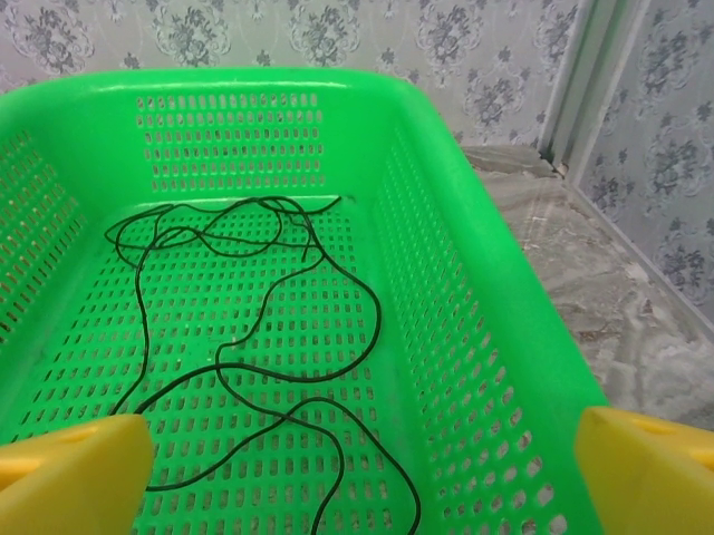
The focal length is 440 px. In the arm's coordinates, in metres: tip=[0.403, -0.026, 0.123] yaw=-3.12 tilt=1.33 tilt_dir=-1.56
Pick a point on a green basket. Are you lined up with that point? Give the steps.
Green basket: at (301, 130)
Going straight down, the gripper lands: below the image
Gap right in the image ~ -0.038 m
Gap up in the image ~ 0.249 m
Image right, in the arm's axes = (cos(yaw), sin(yaw)) = (cos(-3.12), sin(-3.12)) = (-1.000, -0.022)
Image up, in the arm's axes = (-sin(yaw), cos(yaw)) = (0.022, -1.000)
Move = gap right * image right + gap up * image up = -0.038 * (-1.000, -0.022) + 0.249 * (0.022, -1.000) = (0.043, -0.248) m
Target = tip + move = (0.403, -0.026) + (0.043, -0.248) = (0.446, -0.274) m
Length of the move = sqrt(0.043**2 + (-0.248)**2) = 0.252 m
Lined up (within 0.02 m)? 0.252 >= 0.02, so no
